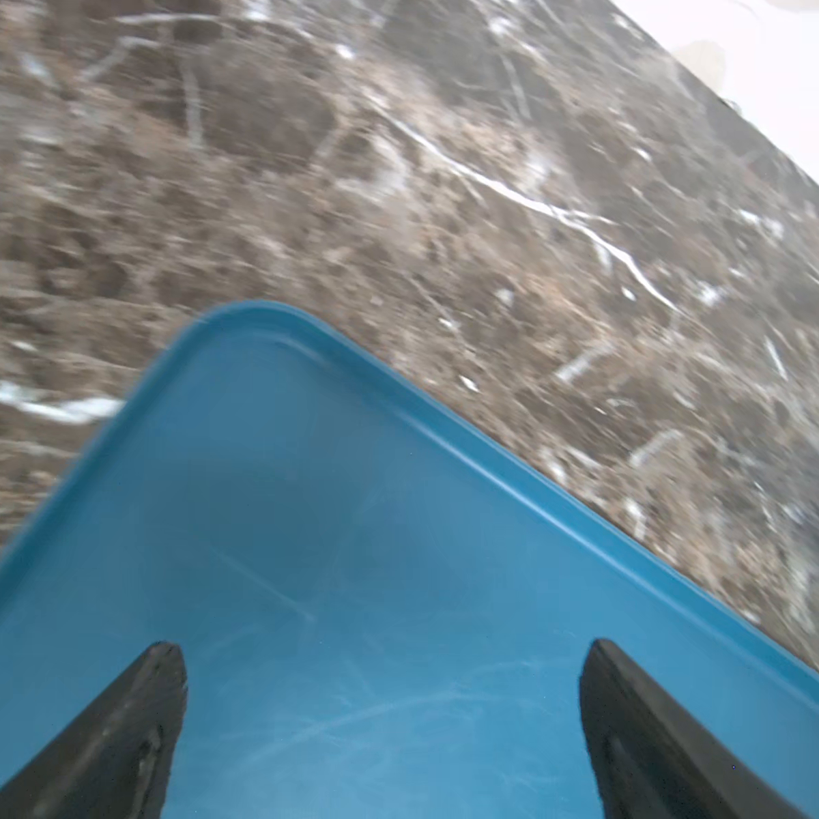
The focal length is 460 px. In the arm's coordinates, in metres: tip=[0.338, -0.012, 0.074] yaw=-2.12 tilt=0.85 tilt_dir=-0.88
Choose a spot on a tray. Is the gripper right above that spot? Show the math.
Tray: at (286, 519)
Where the gripper would land: (307, 639)
Offset right in the picture ≈ -0.009 m
Offset up in the picture ≈ 0.036 m
Picture right, in the arm's axes = (cos(yaw), sin(yaw)) = (cos(-2.12), sin(-2.12)) = (-0.522, -0.853)
Picture up, in the arm's axes = (-sin(yaw), cos(yaw)) = (0.853, -0.522)
Move = offset right × picture right + offset up × picture up = -0.009 × (-0.522, -0.853) + 0.036 × (0.853, -0.522) = (0.035, -0.011) m
Target = tip + move = (0.338, -0.012) + (0.035, -0.011) = (0.373, -0.023) m
Distance to move = √(0.035² + (-0.011)²) = 0.037 m
Lined up (within 0.02 m)? 0.037 ≥ 0.02, so no
